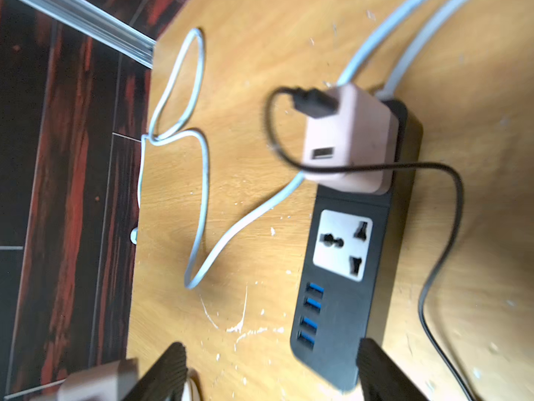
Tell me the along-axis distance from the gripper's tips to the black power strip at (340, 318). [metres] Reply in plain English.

The remaining forward travel before the fingers are even with the black power strip at (340, 318) is 0.044 m.

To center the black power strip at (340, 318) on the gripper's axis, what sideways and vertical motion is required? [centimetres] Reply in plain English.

The in-plane displacement from the gripper axis to the black power strip at (340, 318) amounts to 3.9 cm right and 3.1 cm down.

